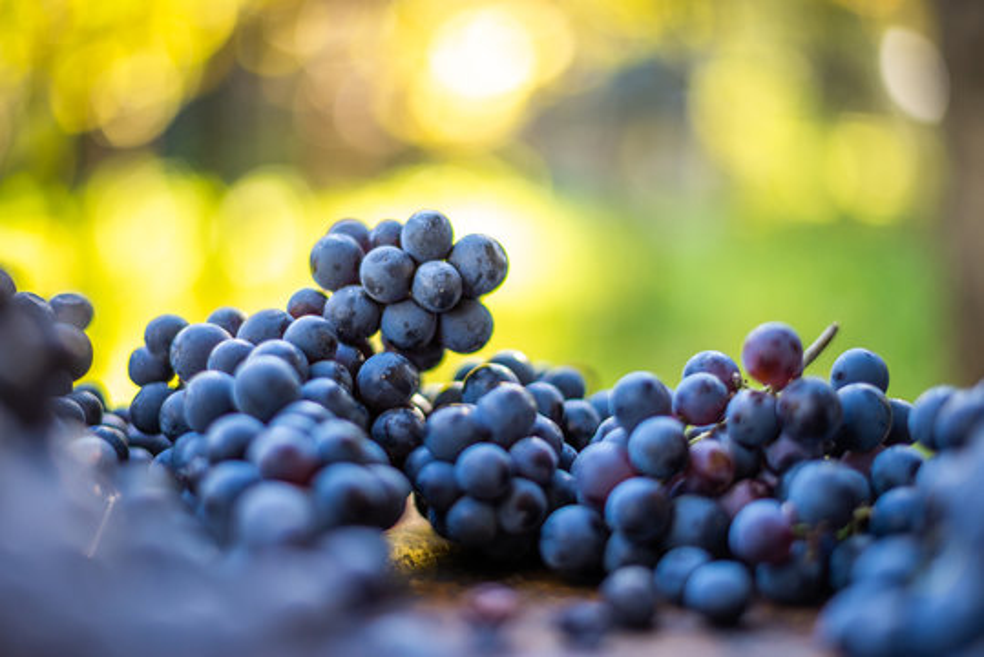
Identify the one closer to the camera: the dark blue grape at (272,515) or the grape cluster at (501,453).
The dark blue grape.
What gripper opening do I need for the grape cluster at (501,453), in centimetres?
4.8 centimetres.
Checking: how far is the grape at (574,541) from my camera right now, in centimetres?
32.3 centimetres.
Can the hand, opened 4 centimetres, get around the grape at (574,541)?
Yes.
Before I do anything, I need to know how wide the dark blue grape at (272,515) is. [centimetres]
1.5 centimetres.
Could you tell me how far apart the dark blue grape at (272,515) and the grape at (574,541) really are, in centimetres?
8.4 centimetres.
